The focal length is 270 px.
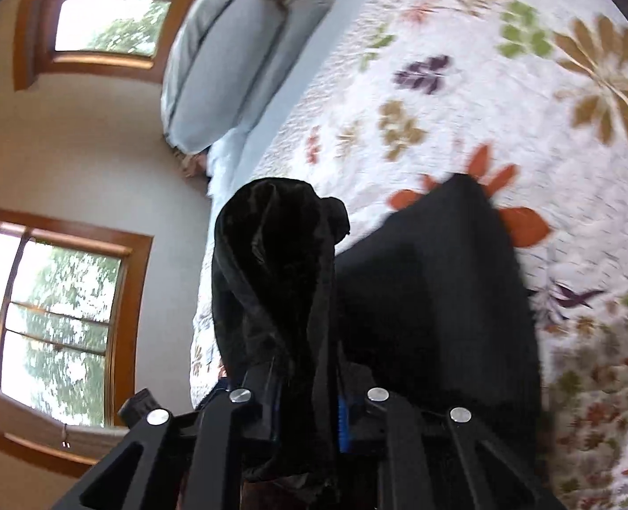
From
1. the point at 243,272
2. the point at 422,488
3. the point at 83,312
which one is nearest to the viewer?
the point at 422,488

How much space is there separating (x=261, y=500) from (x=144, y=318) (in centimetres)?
148.0

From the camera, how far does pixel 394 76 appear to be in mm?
279

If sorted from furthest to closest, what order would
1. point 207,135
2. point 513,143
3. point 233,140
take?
point 233,140 → point 207,135 → point 513,143

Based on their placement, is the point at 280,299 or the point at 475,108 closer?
the point at 280,299

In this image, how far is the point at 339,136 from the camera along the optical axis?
0.39m

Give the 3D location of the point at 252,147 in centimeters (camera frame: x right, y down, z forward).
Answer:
(-22.7, -40.2, 94.4)

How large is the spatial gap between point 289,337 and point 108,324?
1861 mm

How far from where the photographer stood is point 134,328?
1.38m

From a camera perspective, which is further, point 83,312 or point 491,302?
point 83,312

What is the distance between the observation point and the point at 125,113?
5.628 ft

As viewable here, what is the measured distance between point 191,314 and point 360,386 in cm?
179.8

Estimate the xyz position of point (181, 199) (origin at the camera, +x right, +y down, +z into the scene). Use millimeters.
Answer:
(-1051, -456, 1963)

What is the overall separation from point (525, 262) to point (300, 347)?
14.1 cm

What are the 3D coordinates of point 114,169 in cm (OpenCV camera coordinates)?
(-161.6, -73.5, 171.0)

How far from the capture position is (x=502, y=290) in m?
0.12

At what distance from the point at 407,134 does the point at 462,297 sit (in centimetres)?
18.6

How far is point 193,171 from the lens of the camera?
201.3cm

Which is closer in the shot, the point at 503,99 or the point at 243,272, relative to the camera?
the point at 243,272

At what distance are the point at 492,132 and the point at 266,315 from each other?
0.20 m

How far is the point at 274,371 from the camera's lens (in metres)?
0.09

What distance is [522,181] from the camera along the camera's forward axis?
135 millimetres

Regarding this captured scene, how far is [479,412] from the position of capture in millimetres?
99
